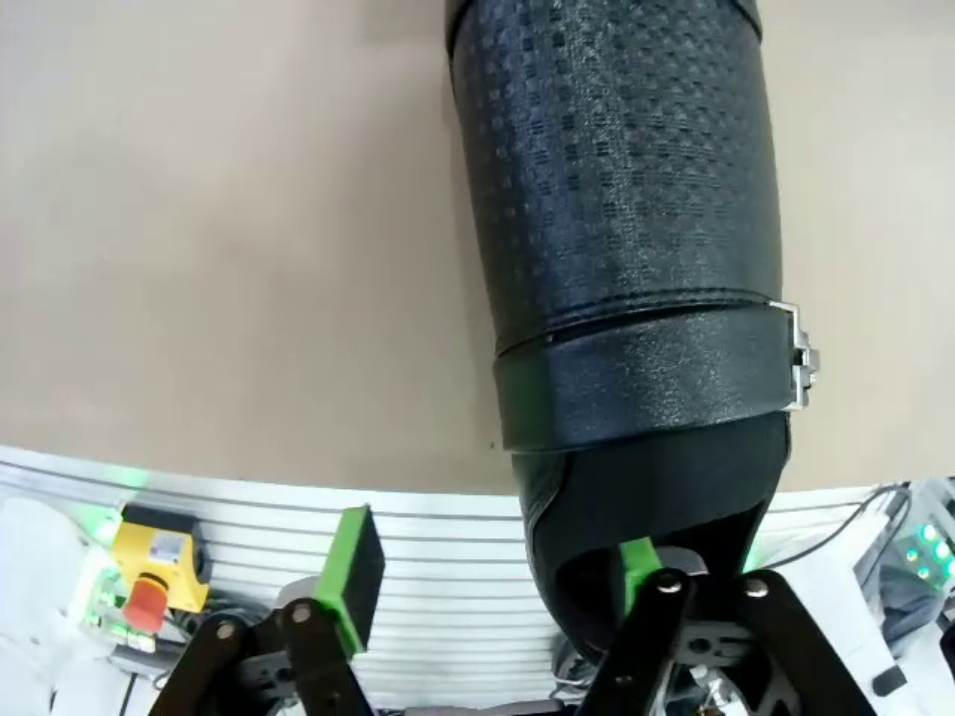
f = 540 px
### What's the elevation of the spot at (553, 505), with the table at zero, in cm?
It's 7.9 centimeters up.

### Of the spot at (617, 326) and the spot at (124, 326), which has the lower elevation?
It's the spot at (124, 326).

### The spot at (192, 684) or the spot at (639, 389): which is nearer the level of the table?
The spot at (639, 389) is lower.

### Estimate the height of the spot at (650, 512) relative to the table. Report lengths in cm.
It's 8.7 centimeters up.

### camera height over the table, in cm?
It's 15.9 centimeters up.

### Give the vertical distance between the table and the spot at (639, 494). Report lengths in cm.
It's 8.5 centimeters up.

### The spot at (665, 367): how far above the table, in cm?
Its height is 7.7 centimeters.

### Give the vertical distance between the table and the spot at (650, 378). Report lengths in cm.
Its height is 7.7 centimeters.

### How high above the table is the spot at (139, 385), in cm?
It's 0.0 centimeters up.

